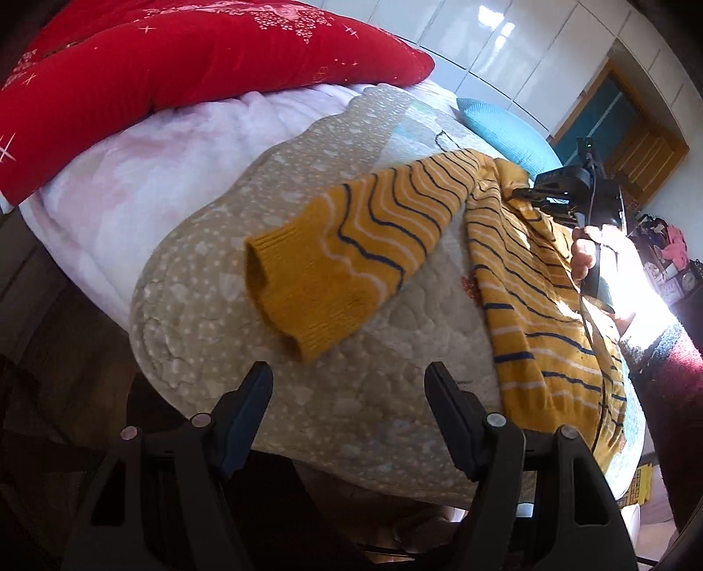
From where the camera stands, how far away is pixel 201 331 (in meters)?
0.138

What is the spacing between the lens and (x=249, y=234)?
15.7cm

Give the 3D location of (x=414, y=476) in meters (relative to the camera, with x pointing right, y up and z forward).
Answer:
(0.047, -0.133, 0.161)

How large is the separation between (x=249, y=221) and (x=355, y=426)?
145 millimetres

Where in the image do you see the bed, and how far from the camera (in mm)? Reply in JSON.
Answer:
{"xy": [197, 307], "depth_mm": 138}

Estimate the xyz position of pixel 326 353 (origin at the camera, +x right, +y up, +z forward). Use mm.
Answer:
(-12, -33, 147)

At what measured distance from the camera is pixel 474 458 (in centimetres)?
6.0

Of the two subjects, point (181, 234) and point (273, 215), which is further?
point (273, 215)

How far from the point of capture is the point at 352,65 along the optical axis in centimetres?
38.2

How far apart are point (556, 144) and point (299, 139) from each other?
3366 mm

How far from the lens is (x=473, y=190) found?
0.321 m

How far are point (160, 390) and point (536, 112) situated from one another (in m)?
2.538

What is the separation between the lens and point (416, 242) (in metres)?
0.181

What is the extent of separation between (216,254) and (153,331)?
6.0 cm

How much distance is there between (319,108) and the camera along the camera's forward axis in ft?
1.097

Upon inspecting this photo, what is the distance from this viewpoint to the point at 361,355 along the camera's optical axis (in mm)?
152

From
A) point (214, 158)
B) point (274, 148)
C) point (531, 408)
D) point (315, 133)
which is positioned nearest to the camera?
point (531, 408)

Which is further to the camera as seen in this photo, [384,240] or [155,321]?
[384,240]
